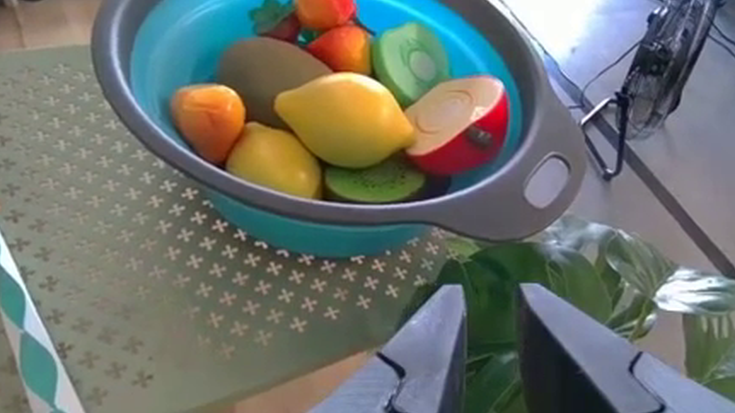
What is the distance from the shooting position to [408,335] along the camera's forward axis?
0.080m

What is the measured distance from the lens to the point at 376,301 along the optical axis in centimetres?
26.7

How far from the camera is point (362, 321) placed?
0.260 meters

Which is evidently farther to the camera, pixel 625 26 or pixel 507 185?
pixel 625 26

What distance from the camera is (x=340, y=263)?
0.907ft

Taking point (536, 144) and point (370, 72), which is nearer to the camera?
point (536, 144)

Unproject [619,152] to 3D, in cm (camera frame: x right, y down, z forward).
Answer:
(85.1, -18.2, 176.5)

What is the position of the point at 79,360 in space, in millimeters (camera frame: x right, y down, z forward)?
(-110, 59, 228)

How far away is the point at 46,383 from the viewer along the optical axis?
0.212 metres

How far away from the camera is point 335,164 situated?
0.261 metres

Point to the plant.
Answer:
(606, 311)

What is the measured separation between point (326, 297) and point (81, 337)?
0.324ft

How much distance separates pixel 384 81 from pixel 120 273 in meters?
0.154

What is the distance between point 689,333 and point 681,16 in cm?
179.3

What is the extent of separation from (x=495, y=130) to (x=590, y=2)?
2744 mm

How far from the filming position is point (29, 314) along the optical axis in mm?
228

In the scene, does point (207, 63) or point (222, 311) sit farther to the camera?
point (207, 63)

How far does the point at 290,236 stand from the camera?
247 millimetres
